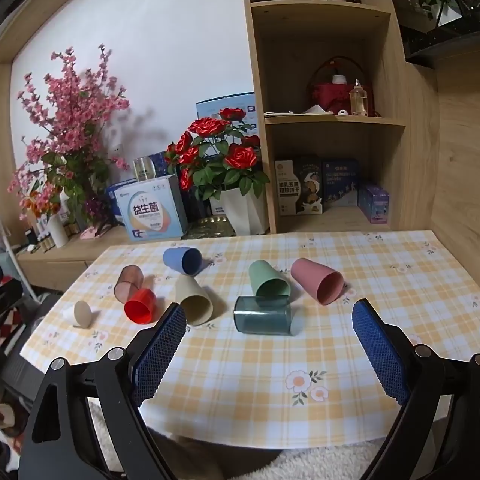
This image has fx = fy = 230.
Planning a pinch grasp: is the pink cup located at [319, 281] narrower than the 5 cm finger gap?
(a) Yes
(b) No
b

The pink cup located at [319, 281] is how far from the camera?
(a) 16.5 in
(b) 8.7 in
a

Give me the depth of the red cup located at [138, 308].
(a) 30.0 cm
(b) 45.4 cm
b

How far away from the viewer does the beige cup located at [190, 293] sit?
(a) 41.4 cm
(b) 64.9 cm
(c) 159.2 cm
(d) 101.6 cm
a

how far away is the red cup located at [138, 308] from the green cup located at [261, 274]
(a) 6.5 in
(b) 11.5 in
b

